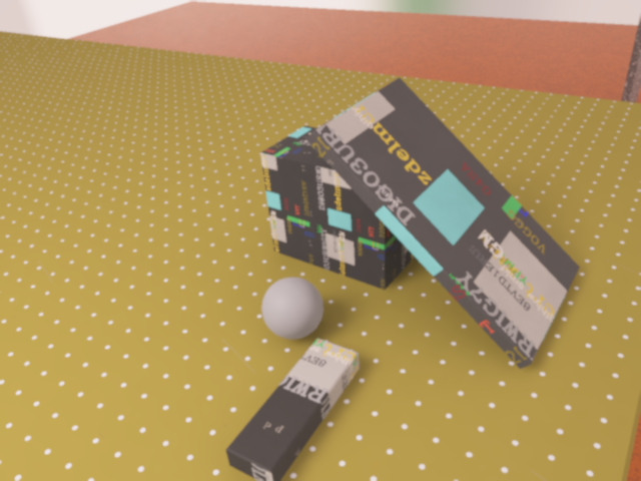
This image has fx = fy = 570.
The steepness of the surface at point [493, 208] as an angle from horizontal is 40 degrees.
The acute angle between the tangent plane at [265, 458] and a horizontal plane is 0 degrees.
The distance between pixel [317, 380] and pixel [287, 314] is 4.1 cm.
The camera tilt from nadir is 57 degrees.
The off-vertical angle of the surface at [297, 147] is 90 degrees.
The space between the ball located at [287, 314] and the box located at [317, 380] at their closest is 0.8 cm.
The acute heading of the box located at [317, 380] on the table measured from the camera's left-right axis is 59 degrees.
